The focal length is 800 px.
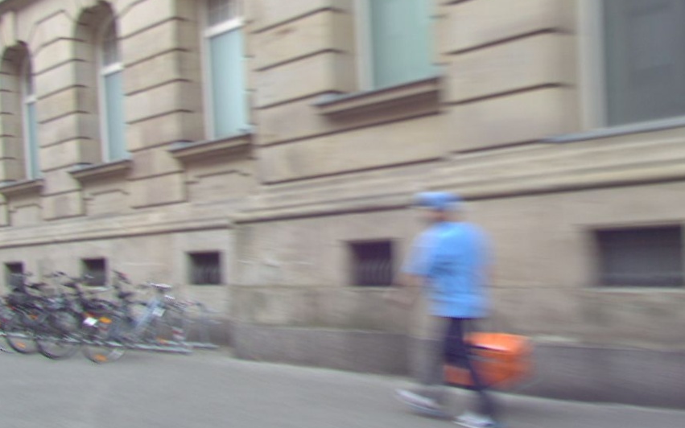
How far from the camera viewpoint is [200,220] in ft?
39.6

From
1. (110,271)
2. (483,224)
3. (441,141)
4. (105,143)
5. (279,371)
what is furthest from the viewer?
(105,143)

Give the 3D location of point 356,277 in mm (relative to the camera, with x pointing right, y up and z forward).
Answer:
(168, -682, 8755)

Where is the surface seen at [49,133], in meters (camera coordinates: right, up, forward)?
(-5.52, 1.46, 16.02)

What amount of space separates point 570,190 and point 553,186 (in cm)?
16

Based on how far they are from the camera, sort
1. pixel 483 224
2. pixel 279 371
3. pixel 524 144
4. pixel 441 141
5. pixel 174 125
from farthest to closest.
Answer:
pixel 174 125 → pixel 279 371 → pixel 441 141 → pixel 524 144 → pixel 483 224

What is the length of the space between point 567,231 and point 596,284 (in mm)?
482

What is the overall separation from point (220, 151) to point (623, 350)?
723 cm

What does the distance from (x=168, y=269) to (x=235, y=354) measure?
7.50 feet

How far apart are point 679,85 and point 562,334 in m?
2.24

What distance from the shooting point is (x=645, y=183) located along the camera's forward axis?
5.95m

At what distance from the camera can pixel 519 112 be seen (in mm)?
7074

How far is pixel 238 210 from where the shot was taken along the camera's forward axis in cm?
1145

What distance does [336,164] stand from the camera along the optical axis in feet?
30.1

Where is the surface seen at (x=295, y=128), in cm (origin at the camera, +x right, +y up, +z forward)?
(-53, 97, 971)

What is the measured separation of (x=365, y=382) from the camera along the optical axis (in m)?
7.98

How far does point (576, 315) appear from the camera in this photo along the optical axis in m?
6.31

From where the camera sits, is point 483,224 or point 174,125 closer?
point 483,224

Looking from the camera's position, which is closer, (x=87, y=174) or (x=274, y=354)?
(x=274, y=354)

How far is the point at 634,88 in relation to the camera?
680 centimetres

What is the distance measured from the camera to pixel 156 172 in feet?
43.3

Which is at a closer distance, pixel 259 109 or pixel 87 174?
pixel 259 109

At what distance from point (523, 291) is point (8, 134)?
14.2 meters
